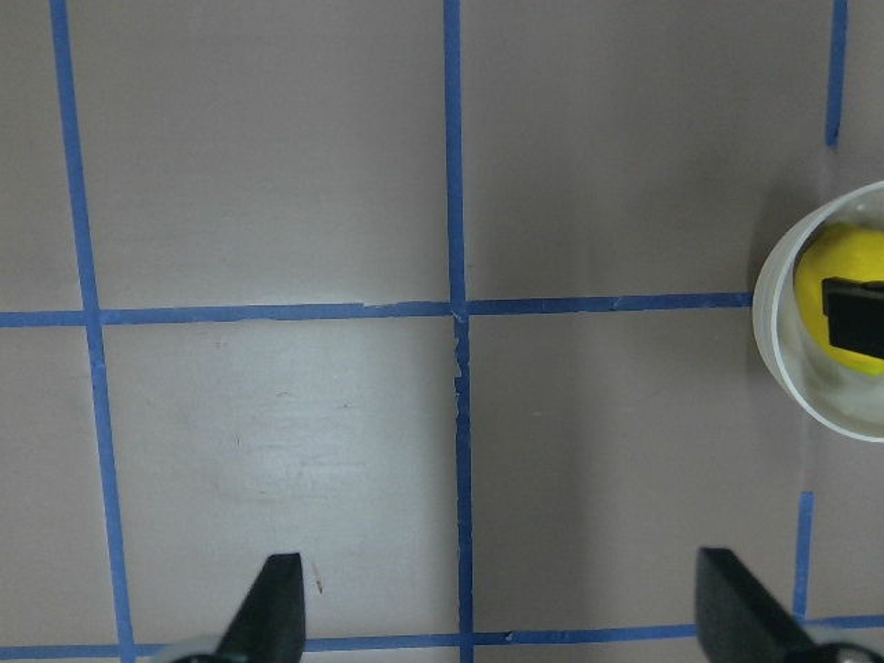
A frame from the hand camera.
Give me the side offset to the lemon, measured from the fingertips. Answer in centimetres.
Answer:
22.3 centimeters to the right
How far away along the pointing direction is the lemon from the gripper fingertips (centimetres)?
Answer:
approx. 22.9 centimeters
End effector frame, image vertical: up or down toward the lemon?
Answer:
up
